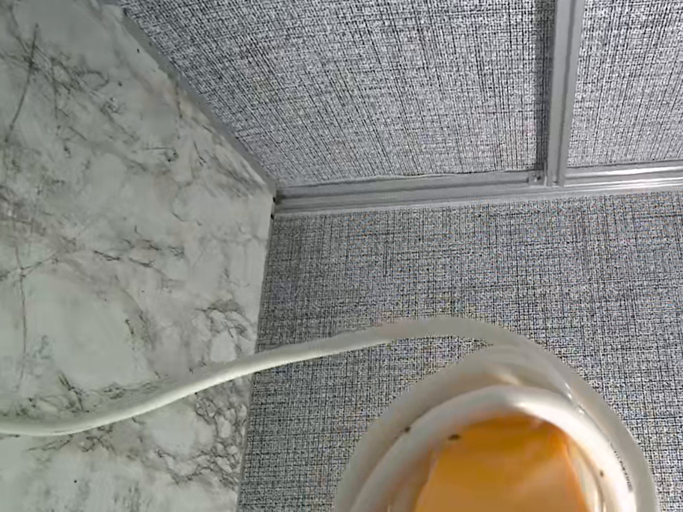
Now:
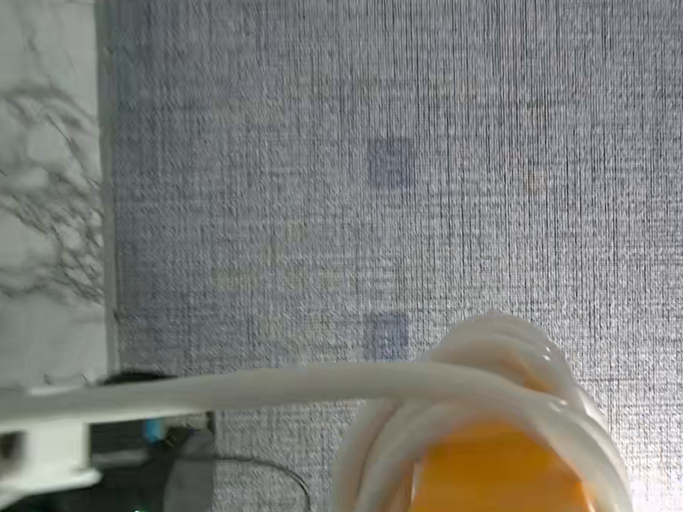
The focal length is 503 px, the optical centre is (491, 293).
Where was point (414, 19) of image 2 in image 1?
[513, 235]
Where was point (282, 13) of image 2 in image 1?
[405, 236]
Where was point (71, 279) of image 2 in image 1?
[219, 467]
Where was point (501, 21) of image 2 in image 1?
[586, 232]
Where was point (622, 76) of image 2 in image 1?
out of view
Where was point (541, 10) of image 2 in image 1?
[620, 223]
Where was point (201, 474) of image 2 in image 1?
moved
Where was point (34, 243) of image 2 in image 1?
[200, 433]
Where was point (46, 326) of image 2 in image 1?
out of view
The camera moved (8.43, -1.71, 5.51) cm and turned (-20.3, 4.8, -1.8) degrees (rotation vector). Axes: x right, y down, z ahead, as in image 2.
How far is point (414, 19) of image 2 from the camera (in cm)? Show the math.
Same point in image 1: (513, 235)
Lens distortion: small, but non-square pixels can throw off triangulation
Depth ≈ 70.0 cm
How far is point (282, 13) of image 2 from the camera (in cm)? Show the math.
Same point in image 1: (405, 236)
Lens distortion: small, but non-square pixels can throw off triangulation
Depth ≈ 69.3 cm
